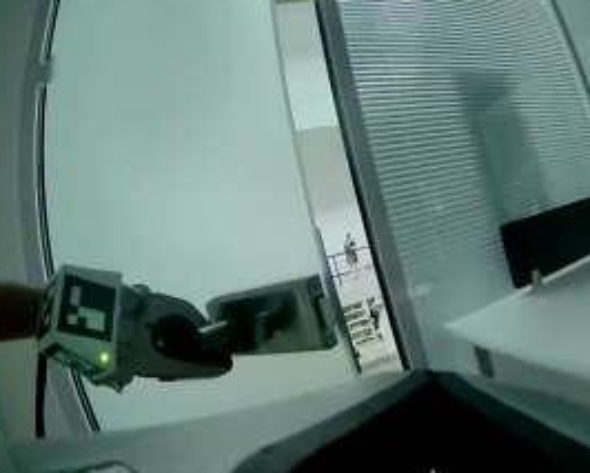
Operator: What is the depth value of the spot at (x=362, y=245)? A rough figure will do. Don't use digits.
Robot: ninety-seven centimetres
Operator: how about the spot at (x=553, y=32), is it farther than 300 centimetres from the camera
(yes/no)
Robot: no
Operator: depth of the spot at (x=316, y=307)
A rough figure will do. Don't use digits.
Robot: thirty-three centimetres
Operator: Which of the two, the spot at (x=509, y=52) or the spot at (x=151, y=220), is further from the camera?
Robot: the spot at (x=509, y=52)
